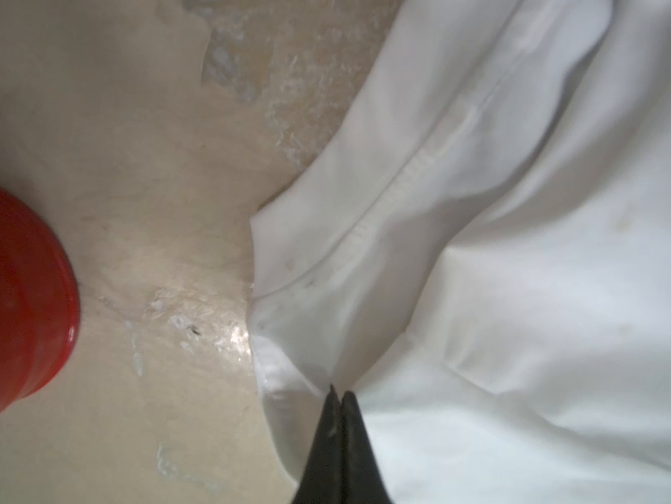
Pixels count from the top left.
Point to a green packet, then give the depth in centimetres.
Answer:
I can't answer that: there isn't a green packet in the photo.
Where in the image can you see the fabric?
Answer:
(541,261)
